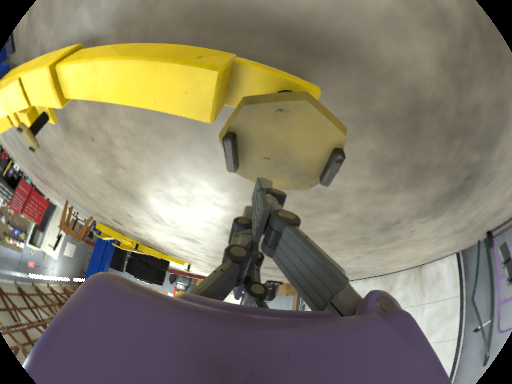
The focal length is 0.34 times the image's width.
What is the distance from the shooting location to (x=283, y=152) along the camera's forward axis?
171mm

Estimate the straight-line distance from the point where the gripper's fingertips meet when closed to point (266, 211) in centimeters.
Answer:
6.2

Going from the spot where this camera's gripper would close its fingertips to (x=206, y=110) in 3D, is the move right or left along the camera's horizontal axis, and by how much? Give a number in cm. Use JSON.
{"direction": "left", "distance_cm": 6.1}

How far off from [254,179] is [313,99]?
12.0cm

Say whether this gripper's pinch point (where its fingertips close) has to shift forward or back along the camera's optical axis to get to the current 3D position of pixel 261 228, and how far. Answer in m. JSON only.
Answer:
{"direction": "back", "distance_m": 0.056}

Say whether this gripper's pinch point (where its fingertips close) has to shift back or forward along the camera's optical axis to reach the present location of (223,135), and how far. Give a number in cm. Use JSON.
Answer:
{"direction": "forward", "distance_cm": 1.9}

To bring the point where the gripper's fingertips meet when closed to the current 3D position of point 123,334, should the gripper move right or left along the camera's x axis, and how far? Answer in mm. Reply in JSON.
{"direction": "left", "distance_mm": 16}

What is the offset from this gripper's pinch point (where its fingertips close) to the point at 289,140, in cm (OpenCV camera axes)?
(3.5, -7.5, 1.2)

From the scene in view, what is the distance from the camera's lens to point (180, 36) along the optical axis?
0.669 ft

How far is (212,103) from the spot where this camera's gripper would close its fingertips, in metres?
0.157

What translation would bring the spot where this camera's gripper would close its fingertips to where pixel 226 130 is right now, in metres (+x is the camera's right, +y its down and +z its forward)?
(-0.024, -0.085, 0.013)

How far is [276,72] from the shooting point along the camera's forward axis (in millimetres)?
201

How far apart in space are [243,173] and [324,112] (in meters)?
0.117

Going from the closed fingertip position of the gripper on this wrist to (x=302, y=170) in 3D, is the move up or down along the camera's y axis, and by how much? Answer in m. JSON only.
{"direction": "up", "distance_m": 0.051}

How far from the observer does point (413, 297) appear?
128.1 cm

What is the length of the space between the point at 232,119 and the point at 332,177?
114mm

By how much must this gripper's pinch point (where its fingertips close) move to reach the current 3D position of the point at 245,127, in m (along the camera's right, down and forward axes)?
(-0.006, -0.086, 0.007)

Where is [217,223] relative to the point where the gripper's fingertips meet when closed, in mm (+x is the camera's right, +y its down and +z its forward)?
(-199, 138, 754)

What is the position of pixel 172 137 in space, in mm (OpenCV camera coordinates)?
(-227, -148, 426)

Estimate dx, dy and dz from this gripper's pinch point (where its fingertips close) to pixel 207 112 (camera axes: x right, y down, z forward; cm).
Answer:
(-6.0, -13.2, 6.5)
